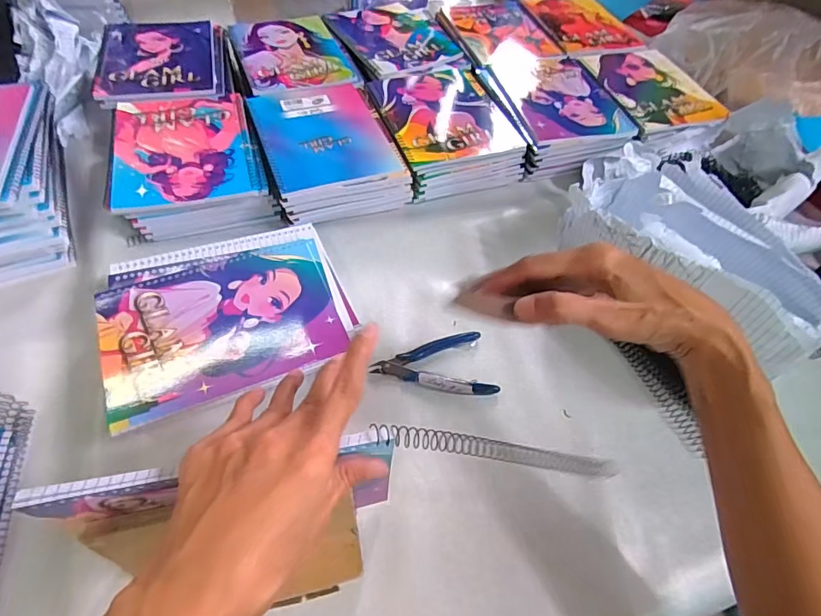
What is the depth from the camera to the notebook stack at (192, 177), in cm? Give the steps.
Edge pixels: (106, 202), (276, 202)
Physical size across the line of sight ≈ 20.9 cm
Size in the image = 276 − 106 = 170 px
Focal length ≈ 480 px
Depth = focal length × physical size ÷ size in the image = 480 × 20.9 ÷ 170 = 59.0 cm
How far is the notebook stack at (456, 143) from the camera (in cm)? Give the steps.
Edge pixels: (428, 72), (477, 191)
Physical size across the line of sight ≈ 18.0 cm
Size in the image = √((477 − 428)² + (191 − 72)²) = 129 px
Depth = focal length × physical size ÷ size in the image = 480 × 18.0 ÷ 129 = 67.0 cm
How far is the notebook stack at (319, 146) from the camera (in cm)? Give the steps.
Edge pixels: (273, 182), (401, 156)
Physical size across the line of sight ≈ 16.9 cm
Size in the image = √((401 − 273)² + (182 − 156)²) = 131 px
Depth = focal length × physical size ÷ size in the image = 480 × 16.9 ÷ 131 = 61.9 cm
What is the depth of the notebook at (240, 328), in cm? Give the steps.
Edge pixels: (99, 357), (335, 276)
Physical size across the line of sight ≈ 22.7 cm
Size in the image = √((335 − 99)² + (357 − 276)²) = 250 px
Depth = focal length × physical size ÷ size in the image = 480 × 22.7 ÷ 250 = 43.6 cm
